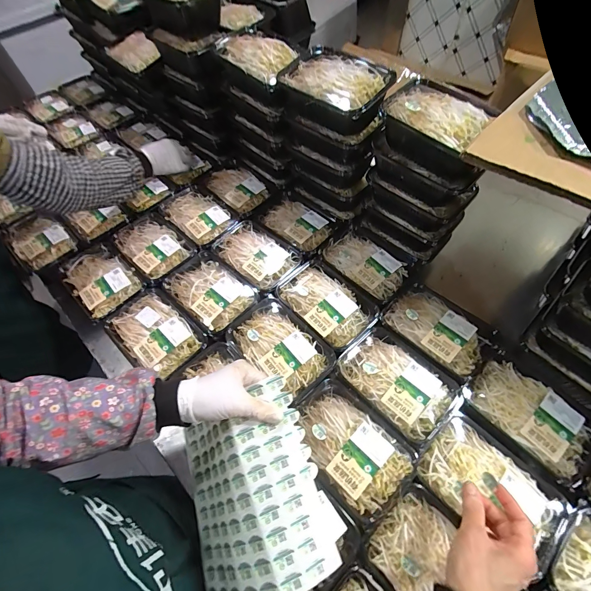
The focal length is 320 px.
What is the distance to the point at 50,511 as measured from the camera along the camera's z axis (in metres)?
0.25

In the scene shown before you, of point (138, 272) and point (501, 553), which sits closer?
point (501, 553)

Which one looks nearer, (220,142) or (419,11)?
(220,142)

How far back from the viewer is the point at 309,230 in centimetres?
69.3

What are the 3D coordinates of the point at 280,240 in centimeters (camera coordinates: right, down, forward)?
(-3.2, -12.0, 69.4)

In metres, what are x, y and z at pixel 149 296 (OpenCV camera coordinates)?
(-0.287, 0.001, 0.626)

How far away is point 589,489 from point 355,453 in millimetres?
326

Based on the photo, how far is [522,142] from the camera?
41.2 cm

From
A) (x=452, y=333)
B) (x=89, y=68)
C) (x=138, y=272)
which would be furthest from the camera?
(x=89, y=68)

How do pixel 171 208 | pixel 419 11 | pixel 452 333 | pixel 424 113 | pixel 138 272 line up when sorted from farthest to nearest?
pixel 419 11
pixel 171 208
pixel 138 272
pixel 452 333
pixel 424 113

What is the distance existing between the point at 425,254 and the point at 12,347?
838mm

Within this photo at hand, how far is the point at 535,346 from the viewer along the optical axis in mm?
544

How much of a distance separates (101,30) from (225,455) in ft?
3.51

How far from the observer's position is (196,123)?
2.679ft

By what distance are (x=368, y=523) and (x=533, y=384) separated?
0.34 metres

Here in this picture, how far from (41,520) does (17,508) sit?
0.02 metres

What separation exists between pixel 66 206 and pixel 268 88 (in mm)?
429

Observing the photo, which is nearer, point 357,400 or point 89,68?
point 357,400

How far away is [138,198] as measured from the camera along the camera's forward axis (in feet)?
2.49

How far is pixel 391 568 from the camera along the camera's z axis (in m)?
0.40

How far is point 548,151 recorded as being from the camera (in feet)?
1.33

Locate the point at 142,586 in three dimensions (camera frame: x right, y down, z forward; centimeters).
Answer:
(-12.1, 23.0, 25.2)

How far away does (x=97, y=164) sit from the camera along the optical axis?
24.67 inches
